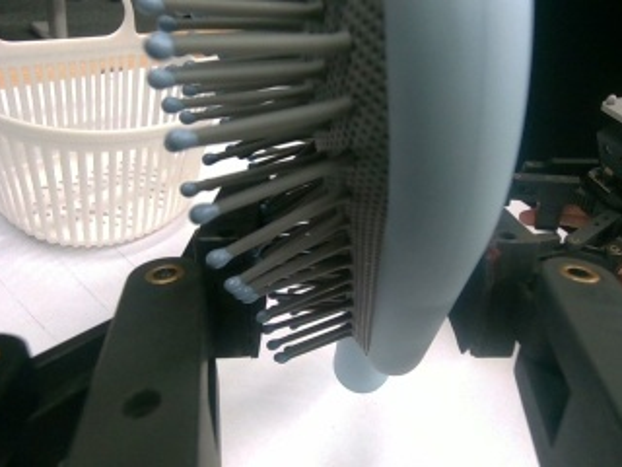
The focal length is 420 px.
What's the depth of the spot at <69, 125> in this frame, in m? roughly 0.290 m
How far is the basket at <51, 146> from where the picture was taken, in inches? roughly 8.2 in
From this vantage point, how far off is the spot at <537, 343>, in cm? roughly 7.8 cm
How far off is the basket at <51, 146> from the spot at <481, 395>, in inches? roughly 12.0 in
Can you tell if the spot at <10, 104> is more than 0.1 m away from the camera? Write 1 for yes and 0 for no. 1
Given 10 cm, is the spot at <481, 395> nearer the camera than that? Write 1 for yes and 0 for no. 0
